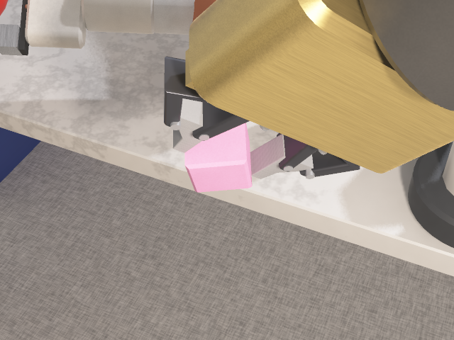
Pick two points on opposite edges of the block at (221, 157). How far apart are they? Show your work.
Physical size ≈ 3.0 cm
Edge pixels: (184, 160), (250, 155)
Size in pixels = √((250 − 184)² + (160 − 155)²) = 66 px
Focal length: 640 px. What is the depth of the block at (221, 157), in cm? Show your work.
Depth = focal length × physical size ÷ size in pixels = 640 × 3.0 ÷ 66 = 29.1 cm
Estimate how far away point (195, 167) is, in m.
0.291
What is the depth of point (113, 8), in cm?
62.8
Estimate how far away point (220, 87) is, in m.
0.226
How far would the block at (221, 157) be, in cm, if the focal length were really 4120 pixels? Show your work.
Depth = focal length × physical size ÷ size in pixels = 4120 × 3.0 ÷ 66 = 187.3 cm
